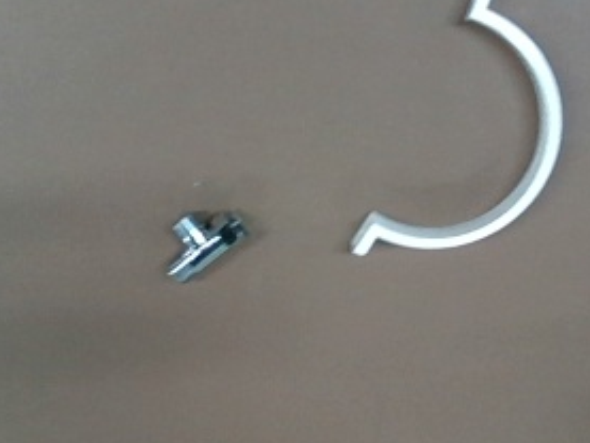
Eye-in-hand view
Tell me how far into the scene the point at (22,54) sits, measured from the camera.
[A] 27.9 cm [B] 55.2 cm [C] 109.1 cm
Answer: B
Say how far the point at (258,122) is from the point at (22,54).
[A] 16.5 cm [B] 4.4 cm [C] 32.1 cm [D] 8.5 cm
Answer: A
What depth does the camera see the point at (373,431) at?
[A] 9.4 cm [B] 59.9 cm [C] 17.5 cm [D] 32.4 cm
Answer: B
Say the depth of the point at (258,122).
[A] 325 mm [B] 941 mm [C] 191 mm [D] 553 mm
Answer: D
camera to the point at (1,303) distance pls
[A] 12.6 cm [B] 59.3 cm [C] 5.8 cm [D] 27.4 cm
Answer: B
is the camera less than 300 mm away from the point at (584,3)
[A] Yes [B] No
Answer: B
